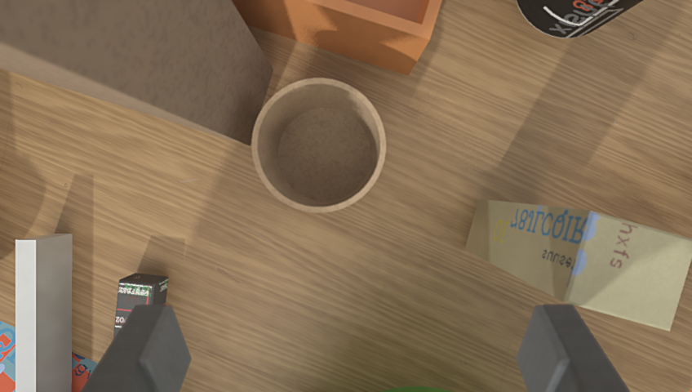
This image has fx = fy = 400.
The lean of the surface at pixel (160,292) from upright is 0°.
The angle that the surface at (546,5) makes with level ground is 90°.
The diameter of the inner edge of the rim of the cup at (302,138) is 1.9in.
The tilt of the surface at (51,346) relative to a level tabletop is 90°.
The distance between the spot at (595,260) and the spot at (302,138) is 5.3in.
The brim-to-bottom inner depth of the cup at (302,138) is 1.8in.
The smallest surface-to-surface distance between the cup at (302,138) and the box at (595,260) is 2.2in.
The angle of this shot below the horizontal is 88°.
